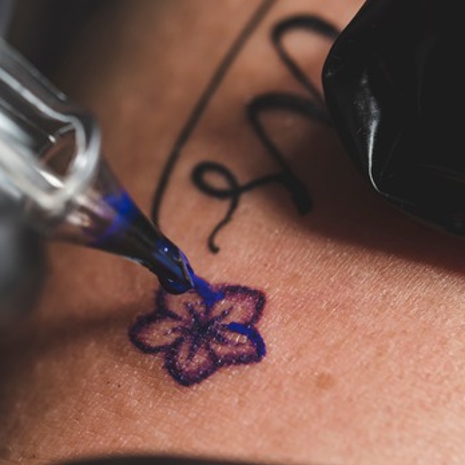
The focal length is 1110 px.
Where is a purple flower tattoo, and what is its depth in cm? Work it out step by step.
Pixel: (202, 332)
Edges: (132, 342), (258, 320)
Size in pixels = √((258 - 132)² + (342 - 320)²) = 128 px
Actual size ≈ 1.1 cm
Distance = focal length × actual size / size in pixels = 1110 × 1.1 / 128 = 9.5 cm
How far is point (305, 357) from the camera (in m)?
0.093
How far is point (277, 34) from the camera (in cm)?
10.7
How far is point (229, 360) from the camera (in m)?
0.094
